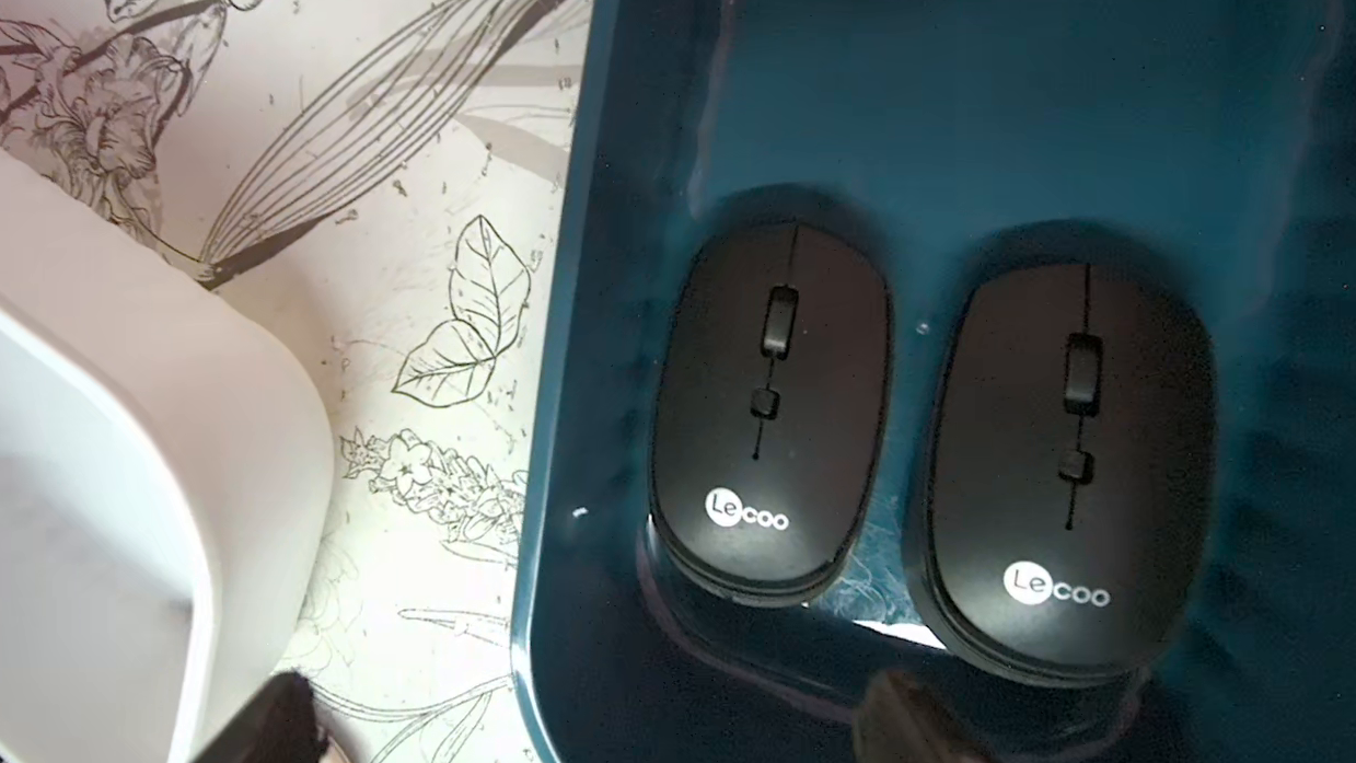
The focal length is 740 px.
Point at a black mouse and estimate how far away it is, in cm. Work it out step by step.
Location: (777, 356)
Edges: (659, 392), (880, 431)
Span in pixels = sqrt((880 - 659)^2 + (431 - 392)^2) = 224 px
True span: about 5.6 cm
Distance = focal length * true span / span in pixels = 740 * 5.6 / 224 = 18.5 cm
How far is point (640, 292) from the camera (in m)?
0.198
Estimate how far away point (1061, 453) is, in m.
0.167
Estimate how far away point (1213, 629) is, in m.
0.175
